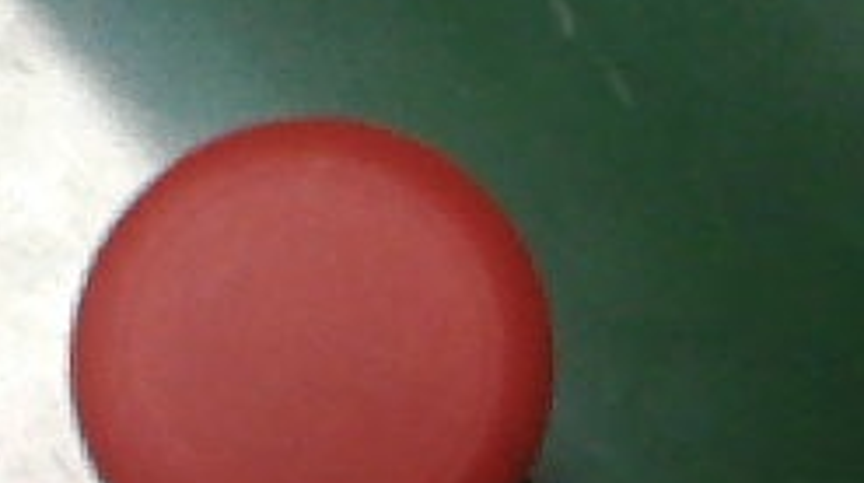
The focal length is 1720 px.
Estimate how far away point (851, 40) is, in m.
0.210
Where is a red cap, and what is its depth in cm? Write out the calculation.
Pixel: (309, 365)
Edges: (79, 305), (548, 422)
Size in pixels = √((548 - 79)² + (422 - 305)²) = 483 px
Actual size ≈ 2.8 cm
Depth = focal length × actual size / size in pixels = 1720 × 2.8 / 483 = 10.0 cm
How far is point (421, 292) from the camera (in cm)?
10.0
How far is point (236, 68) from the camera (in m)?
0.213
